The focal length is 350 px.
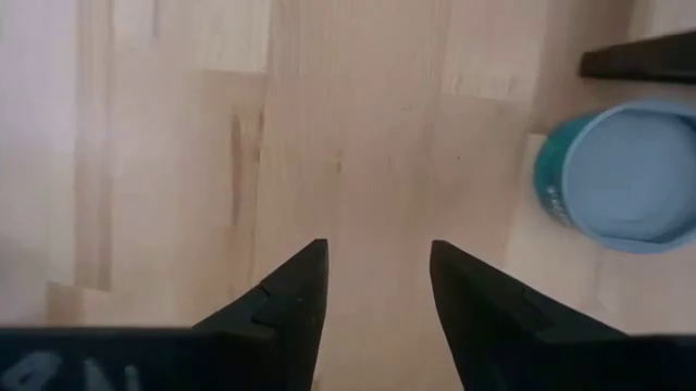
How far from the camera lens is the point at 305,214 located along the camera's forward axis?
0.567 feet

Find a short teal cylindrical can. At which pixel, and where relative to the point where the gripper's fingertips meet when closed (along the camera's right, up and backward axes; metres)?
(621, 177), offset (0.111, 0.026, -0.044)

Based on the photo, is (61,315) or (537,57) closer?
(537,57)

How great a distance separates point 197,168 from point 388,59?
0.109 m

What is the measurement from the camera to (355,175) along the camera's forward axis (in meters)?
0.169

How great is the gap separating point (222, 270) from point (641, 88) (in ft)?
0.698

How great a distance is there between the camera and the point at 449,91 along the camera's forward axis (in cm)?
16.1

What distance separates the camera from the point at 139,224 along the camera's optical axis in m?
0.183

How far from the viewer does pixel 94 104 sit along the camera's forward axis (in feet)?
0.597

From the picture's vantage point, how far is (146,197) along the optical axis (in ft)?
0.597

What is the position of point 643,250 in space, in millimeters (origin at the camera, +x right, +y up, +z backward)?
(125, -23, -145)

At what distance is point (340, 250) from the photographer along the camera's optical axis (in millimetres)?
172

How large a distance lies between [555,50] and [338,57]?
0.319ft

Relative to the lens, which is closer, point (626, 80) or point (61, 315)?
point (626, 80)

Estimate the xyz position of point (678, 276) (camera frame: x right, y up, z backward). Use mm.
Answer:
(151, -37, -157)

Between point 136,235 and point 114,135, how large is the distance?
0.054 meters

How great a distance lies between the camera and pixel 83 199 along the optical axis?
186 mm

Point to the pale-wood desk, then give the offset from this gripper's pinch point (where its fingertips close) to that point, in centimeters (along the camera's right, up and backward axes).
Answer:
(370,130), offset (0.1, 4.9, -5.7)

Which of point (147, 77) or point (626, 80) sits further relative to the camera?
point (147, 77)
